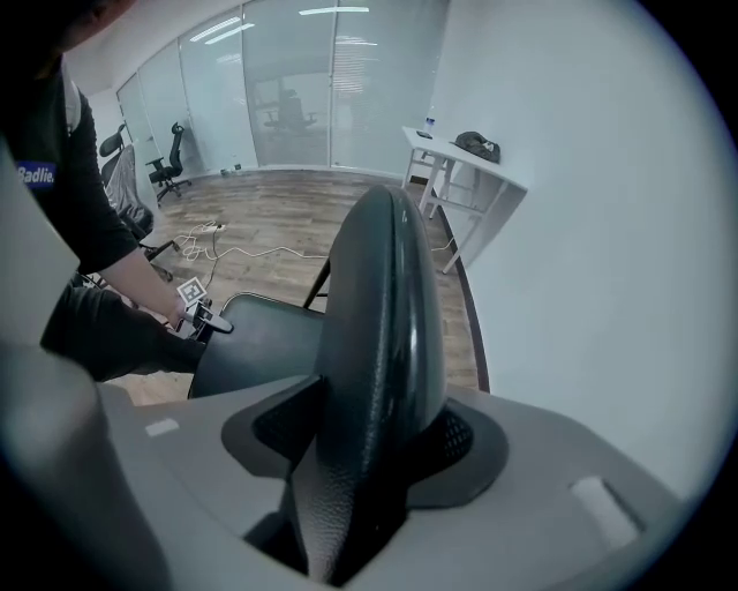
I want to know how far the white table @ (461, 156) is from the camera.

It's roughly 0.63 m from the lens.

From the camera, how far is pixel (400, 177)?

Around 2.13 m.

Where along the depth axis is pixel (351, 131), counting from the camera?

Looks like 1.72 m.

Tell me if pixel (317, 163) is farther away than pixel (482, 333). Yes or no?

Yes.

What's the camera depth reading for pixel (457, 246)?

Somewhere near 1.32 m.

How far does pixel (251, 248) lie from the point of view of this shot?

Somewhere near 1.24 m.

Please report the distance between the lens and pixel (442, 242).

Looks like 1.45 m.

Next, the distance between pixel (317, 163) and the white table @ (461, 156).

Just about 2.20 m.

